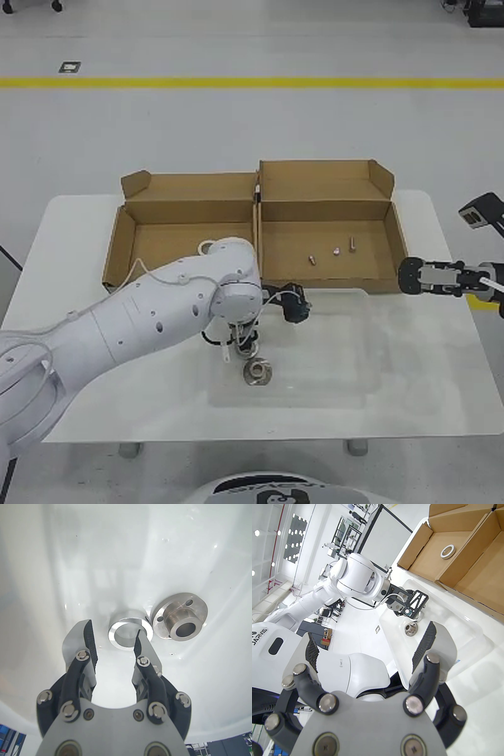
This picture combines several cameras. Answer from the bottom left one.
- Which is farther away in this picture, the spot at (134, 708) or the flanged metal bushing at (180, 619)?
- The flanged metal bushing at (180, 619)
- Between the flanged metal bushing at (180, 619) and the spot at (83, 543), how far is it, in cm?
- ~10.2 centimeters
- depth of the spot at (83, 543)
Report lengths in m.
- ~0.088 meters
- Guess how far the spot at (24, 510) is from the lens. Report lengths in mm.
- ~70 millimeters
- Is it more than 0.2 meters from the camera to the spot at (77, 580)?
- No
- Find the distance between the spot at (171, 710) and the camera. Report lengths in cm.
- ~6.8 centimeters
